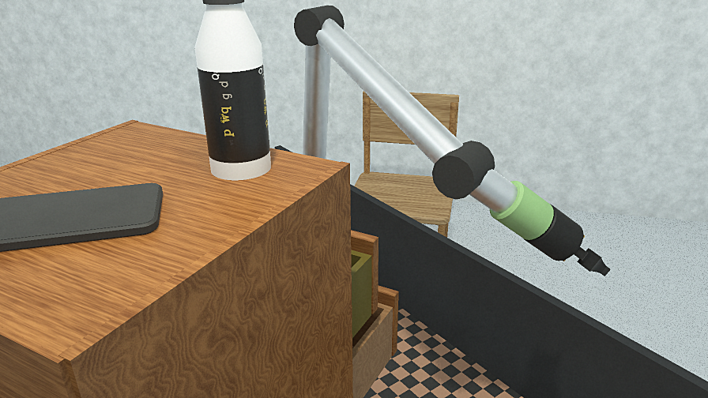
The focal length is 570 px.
Operator: Give me the direct distance from pixel [408, 121] to the bottle located at [232, 91]. Report lengths in cm.
Robot: 32.8 centimeters.
Operator: Give me the direct distance from pixel [299, 294] to pixel [148, 227]. Report lengths in cm.
Robot: 13.5 centimeters.
Operator: Give me the direct distance from pixel [541, 338] to pixel [25, 347]. Report lengths in cm.
Robot: 93.1 centimeters.
Operator: Give me the direct distance from pixel [329, 230] to pixel [83, 352]. Report lengths in cm.
Robot: 23.6 centimeters.
Operator: Taking 20 centimeters as the threshold, is pixel [148, 227] beyond it from the camera? (Y/N)
Robot: Y.
Operator: What is the distance between the camera and the bottle located at [232, 91] in cm?
Robot: 42.3 centimeters.
Operator: Looking at this photo, what's the depth of pixel [541, 338] in cm?
Robot: 103.7 centimeters.
Operator: Compute the depth of pixel [299, 294] in camera coordinates. Report lengths in cm.
Robot: 45.3 centimeters.
